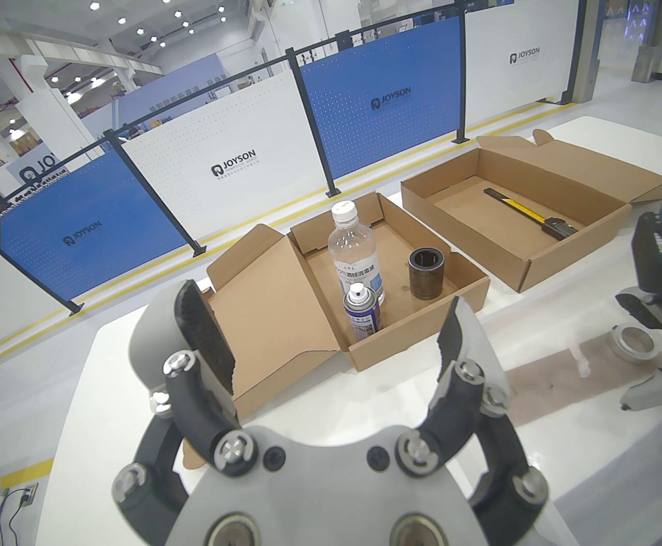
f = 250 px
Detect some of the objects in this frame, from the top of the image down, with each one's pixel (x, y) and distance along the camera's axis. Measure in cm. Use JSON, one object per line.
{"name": "blue white barrier panel", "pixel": [371, 102], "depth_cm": 209.7}
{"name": "open cardboard box", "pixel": [592, 191], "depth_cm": 37.2}
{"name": "blue white barrier panel", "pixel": [96, 224], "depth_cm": 207.9}
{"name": "clear plastic bottle", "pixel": [352, 245], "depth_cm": 31.9}
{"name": "dark metal cylinder", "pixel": [426, 264], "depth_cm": 37.9}
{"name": "open cardboard box", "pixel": [276, 301], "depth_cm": 41.5}

